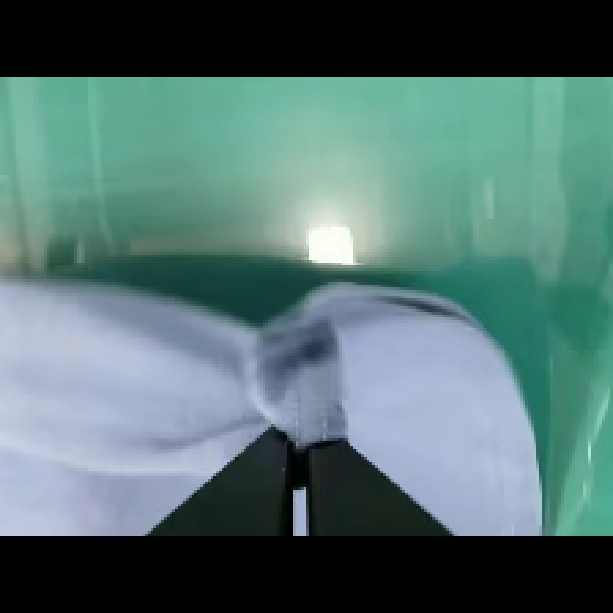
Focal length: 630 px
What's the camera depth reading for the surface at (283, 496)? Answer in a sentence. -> It's about 5.2 inches away.
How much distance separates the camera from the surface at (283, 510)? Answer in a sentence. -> The depth is 5.2 inches.
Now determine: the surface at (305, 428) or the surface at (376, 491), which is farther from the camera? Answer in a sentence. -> The surface at (305, 428) is the farther one.
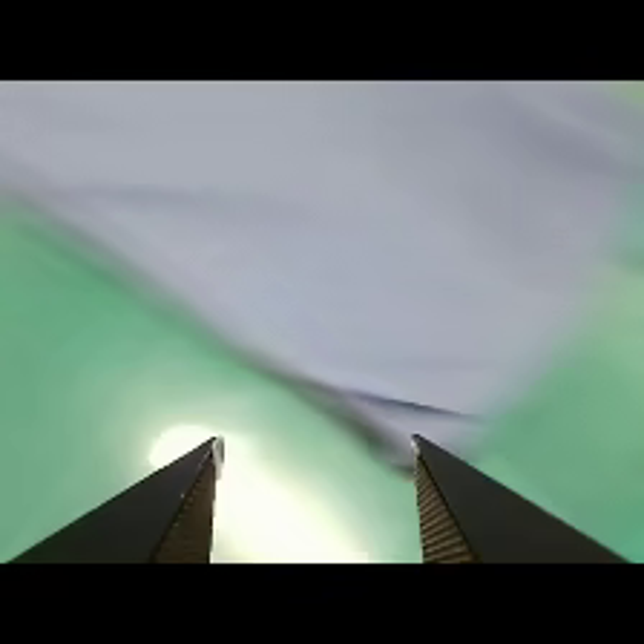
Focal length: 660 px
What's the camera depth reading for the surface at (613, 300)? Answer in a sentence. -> It's about 13.2 inches away.
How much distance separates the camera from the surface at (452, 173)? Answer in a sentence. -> The depth is 13.5 inches.
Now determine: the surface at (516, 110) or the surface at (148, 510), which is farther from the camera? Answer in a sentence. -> The surface at (516, 110) is the farther one.
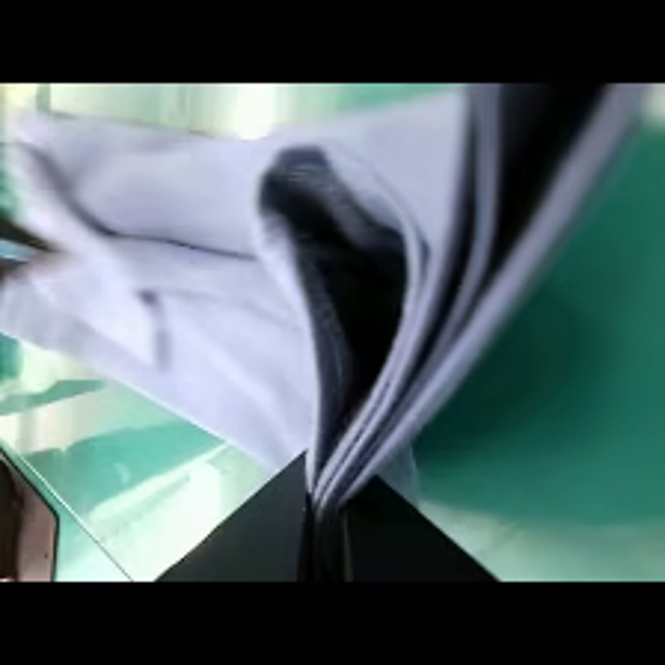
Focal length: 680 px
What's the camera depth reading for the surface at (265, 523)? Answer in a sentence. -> It's about 4.9 inches away.
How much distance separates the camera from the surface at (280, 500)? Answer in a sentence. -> The depth is 5.3 inches.
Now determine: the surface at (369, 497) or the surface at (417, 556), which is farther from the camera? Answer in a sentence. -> The surface at (369, 497) is the farther one.
